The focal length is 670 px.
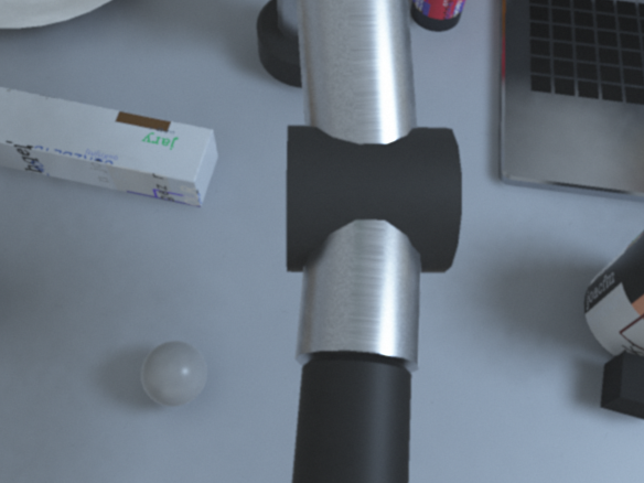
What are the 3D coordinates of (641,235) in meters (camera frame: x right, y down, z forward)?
(0.189, -0.004, 0.395)

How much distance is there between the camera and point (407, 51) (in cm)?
27.0

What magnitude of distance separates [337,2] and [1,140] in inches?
12.09

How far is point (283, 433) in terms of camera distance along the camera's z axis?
16.55 inches

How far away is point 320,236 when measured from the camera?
25.6cm

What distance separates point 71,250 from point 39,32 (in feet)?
0.68

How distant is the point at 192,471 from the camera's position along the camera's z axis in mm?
409

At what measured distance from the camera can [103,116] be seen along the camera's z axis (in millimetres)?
476

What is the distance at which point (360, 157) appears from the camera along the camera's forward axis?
255 millimetres

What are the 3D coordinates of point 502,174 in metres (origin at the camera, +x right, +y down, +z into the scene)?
(0.135, -0.050, 0.499)

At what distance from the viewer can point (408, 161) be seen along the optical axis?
25.5cm

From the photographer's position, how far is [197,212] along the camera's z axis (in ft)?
1.59

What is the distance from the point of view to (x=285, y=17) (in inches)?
19.55

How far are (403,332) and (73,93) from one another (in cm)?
39.4

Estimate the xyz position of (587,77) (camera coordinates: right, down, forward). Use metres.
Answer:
(0.214, -0.132, 0.537)
